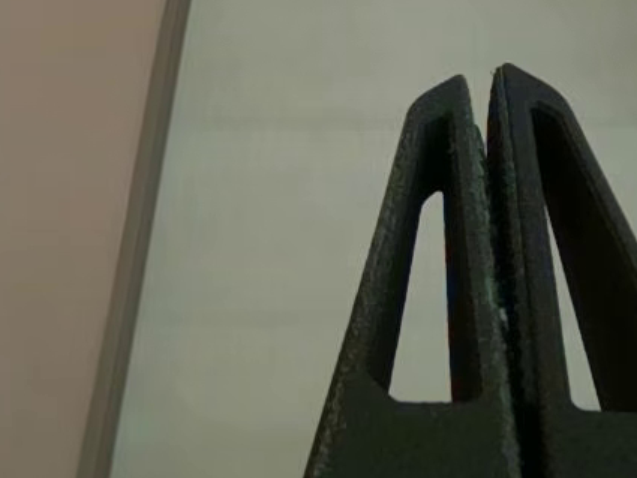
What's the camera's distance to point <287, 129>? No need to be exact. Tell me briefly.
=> The camera sees point <287, 129> at a depth of 93 centimeters.
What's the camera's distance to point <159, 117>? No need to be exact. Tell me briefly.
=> The camera sees point <159, 117> at a depth of 90 centimeters.
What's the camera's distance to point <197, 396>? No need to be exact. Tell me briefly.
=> The camera sees point <197, 396> at a depth of 81 centimeters.
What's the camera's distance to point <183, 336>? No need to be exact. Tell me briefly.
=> The camera sees point <183, 336> at a depth of 84 centimeters.
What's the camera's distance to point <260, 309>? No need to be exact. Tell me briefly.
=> The camera sees point <260, 309> at a depth of 84 centimeters.
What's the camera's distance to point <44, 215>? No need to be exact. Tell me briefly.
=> The camera sees point <44, 215> at a depth of 67 centimeters.
